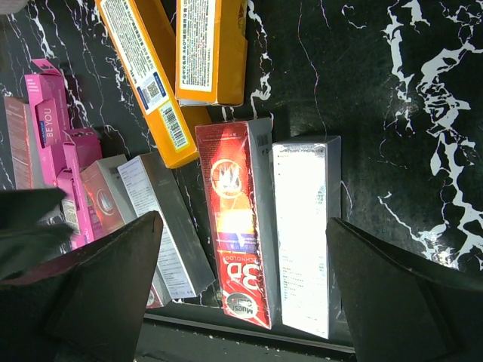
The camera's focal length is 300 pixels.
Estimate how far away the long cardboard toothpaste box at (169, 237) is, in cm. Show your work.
Physical span ≈ 16.7 cm
Edge pixels: (146, 154), (187, 297)
Span in the image = √((187 - 146)² + (297 - 154)²) = 149 px
Distance = focal length · physical span / span in the image = 300 · 16.7 / 149 = 33.6 cm
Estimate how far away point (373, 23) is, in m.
0.210
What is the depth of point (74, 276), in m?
0.077
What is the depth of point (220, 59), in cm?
23.5
